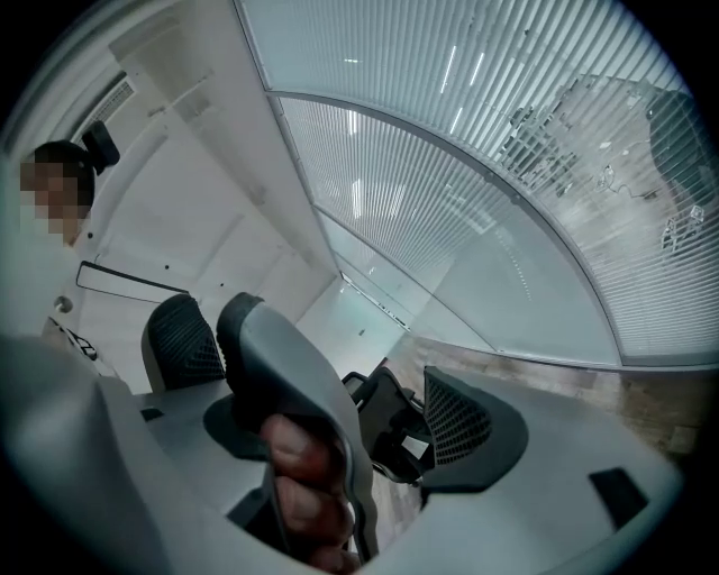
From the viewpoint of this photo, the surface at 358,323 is 441cm away.
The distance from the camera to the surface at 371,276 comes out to 248cm.
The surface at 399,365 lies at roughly 387cm from the camera.
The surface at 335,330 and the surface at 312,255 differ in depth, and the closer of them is the surface at 312,255.
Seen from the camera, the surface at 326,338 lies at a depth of 442cm.
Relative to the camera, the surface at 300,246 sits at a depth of 278cm.
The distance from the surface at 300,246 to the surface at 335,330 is 254cm.
